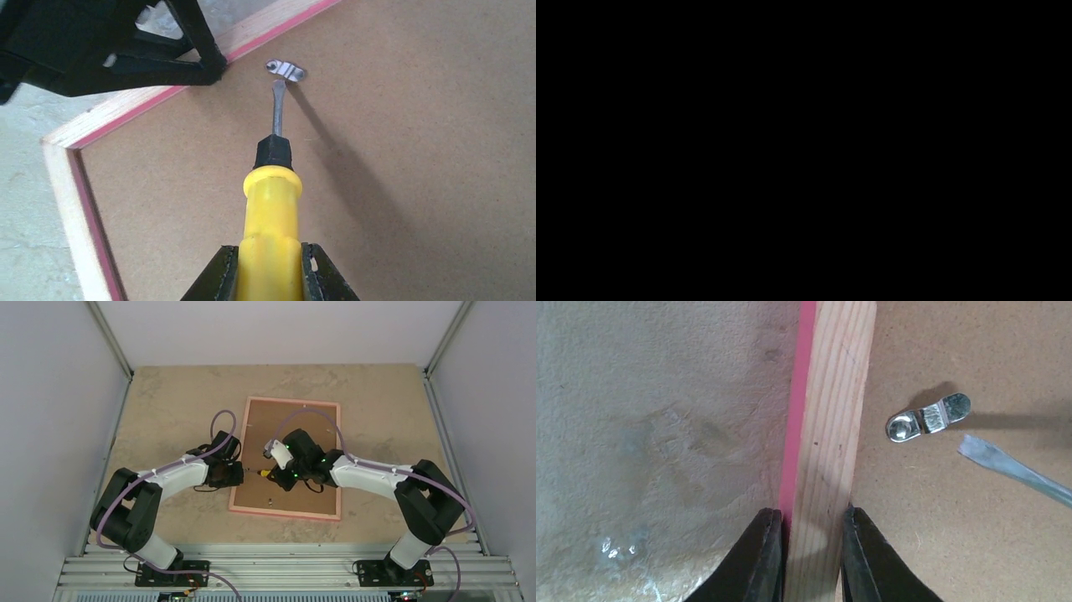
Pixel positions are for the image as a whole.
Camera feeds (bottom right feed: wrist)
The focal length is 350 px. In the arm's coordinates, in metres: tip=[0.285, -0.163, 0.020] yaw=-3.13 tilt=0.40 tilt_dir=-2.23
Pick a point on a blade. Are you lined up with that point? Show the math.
Blade: at (1021, 475)
Going straight down, the gripper lands at: (812, 528)
Offset right in the picture ≈ 0.063 m
Offset up in the picture ≈ 0.010 m
Picture right, in the arm's axes = (cos(yaw), sin(yaw)) = (cos(-3.13), sin(-3.13)) = (-1.000, -0.012)
Picture up, in the arm's axes = (-sin(yaw), cos(yaw)) = (0.012, -1.000)
Move = offset right × picture right + offset up × picture up = 0.063 × (-1.000, -0.012) + 0.010 × (0.012, -1.000) = (-0.063, -0.011) m
New position = tip + move = (0.285, -0.163) + (-0.063, -0.011) = (0.222, -0.174) m
Distance to move = √((-0.063)² + (-0.011)²) = 0.064 m
Lined up (within 0.02 m)? 0.064 ≥ 0.02, so no
